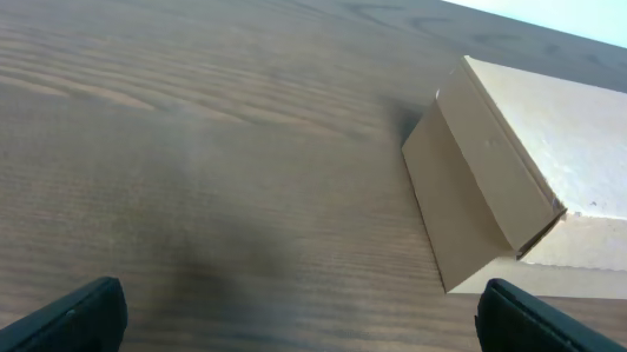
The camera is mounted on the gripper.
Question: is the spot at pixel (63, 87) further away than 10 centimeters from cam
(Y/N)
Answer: Y.

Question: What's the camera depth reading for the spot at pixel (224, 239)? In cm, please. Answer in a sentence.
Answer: The depth is 24.0 centimeters.

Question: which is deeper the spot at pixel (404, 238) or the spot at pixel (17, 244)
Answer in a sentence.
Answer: The spot at pixel (404, 238), it's more distant.

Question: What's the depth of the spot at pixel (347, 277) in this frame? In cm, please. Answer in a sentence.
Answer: I'd estimate 25.0 centimeters.

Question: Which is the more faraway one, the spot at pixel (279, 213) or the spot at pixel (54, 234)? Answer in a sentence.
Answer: My answer is the spot at pixel (279, 213).

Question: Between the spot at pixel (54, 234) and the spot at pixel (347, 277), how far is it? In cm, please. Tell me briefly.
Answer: Just about 17.6 centimeters.

